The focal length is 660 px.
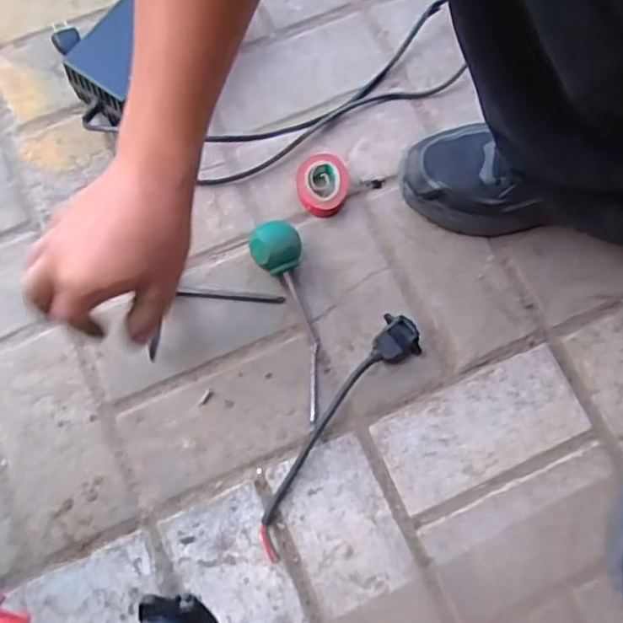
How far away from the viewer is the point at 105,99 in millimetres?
621

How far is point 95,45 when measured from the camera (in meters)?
0.602

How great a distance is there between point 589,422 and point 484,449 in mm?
99

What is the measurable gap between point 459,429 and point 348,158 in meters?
0.282

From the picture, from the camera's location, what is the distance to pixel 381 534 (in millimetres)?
561

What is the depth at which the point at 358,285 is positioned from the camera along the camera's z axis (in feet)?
2.034

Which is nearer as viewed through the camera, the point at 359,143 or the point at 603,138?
the point at 603,138

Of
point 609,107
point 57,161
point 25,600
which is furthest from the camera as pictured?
point 57,161

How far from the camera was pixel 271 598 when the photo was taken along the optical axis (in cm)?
54.5

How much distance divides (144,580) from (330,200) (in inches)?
14.62

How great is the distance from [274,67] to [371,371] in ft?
1.085

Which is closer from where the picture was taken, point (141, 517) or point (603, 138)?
point (603, 138)

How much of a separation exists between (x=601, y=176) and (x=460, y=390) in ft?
0.716

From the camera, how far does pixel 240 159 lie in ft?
2.087

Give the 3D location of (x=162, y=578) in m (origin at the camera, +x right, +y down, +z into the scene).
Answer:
(-0.124, 0.222, 0.548)

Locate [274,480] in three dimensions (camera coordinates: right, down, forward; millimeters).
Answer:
(-32, 147, 573)

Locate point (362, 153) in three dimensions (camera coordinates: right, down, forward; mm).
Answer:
(50, -158, 657)

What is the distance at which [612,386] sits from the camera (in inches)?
23.59

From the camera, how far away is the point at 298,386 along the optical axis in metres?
0.591

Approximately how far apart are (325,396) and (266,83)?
0.327 metres

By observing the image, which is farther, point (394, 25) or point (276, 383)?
point (394, 25)

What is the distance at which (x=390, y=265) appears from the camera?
62.6 cm

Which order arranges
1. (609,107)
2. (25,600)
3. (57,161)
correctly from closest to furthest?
(609,107)
(25,600)
(57,161)
